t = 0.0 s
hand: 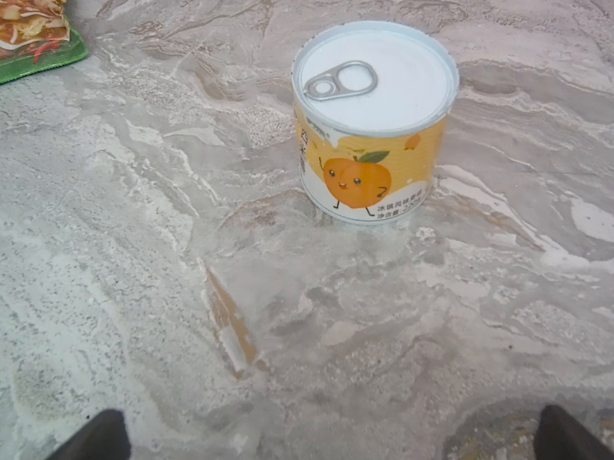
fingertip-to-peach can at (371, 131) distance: 11 centimeters
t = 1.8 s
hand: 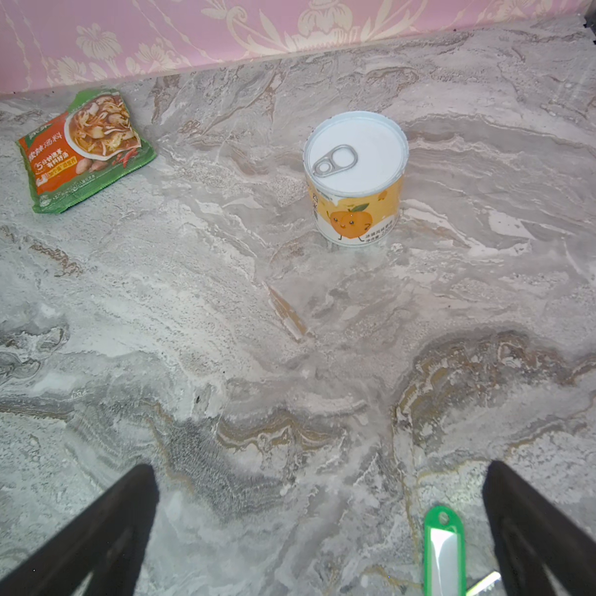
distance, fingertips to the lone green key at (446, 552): 15 centimeters
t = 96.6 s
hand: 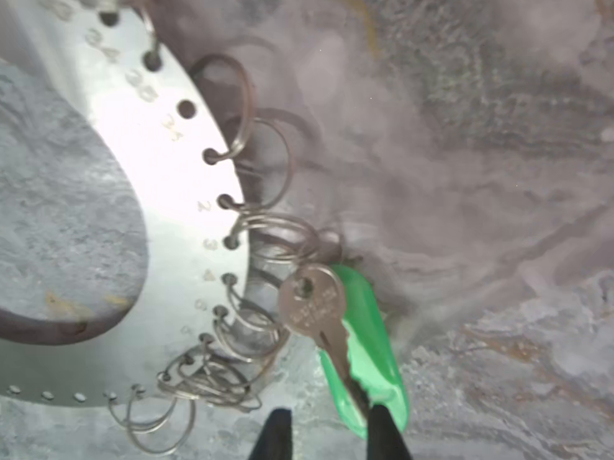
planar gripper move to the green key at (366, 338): right 1 centimeter and up 1 centimeter
